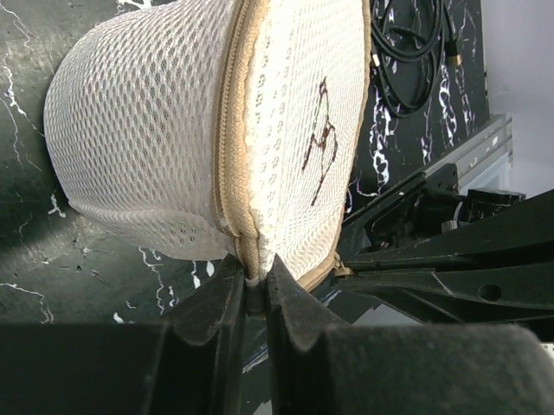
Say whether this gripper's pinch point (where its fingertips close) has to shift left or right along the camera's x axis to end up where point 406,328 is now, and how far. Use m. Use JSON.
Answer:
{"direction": "right", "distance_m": 0.021}

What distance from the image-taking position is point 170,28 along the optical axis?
126 mm

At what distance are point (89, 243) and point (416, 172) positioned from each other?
1.316ft

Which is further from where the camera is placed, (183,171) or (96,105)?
(96,105)

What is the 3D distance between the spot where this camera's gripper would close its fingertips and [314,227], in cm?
4.0

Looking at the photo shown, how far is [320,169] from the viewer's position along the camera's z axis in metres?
0.167

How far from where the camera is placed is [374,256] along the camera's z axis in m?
0.214

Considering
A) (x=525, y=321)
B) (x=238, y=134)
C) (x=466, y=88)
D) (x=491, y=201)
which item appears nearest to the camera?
(x=238, y=134)

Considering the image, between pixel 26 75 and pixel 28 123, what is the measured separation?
0.090 feet

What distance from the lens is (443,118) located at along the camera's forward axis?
0.514 m

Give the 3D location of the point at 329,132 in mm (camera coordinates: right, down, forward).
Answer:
(23, -32, 164)

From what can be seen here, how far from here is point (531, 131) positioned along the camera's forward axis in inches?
24.44

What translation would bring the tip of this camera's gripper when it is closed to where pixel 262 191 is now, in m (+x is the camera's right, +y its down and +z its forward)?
(0.005, -0.024, -0.040)

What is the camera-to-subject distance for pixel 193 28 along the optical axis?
12.0cm

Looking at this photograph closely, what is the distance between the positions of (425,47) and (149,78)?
1.272ft

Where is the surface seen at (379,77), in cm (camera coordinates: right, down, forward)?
(11.0, -13.9, 40.5)

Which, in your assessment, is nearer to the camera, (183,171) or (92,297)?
(183,171)

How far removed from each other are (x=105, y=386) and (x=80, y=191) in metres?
0.182

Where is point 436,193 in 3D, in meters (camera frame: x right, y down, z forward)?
(0.196, -0.018, 0.468)

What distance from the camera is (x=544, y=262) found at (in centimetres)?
18.1

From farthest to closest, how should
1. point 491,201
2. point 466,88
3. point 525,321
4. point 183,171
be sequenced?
point 466,88 > point 491,201 > point 525,321 > point 183,171

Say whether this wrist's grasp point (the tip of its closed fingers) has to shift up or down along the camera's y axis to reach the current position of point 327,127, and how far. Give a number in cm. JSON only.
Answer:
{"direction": "up", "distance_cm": 5.3}

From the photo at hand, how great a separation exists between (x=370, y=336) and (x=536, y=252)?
187 mm

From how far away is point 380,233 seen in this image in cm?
45.0

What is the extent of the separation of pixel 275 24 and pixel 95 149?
0.096 metres

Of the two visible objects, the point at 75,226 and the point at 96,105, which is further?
the point at 75,226

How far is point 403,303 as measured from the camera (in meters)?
0.224
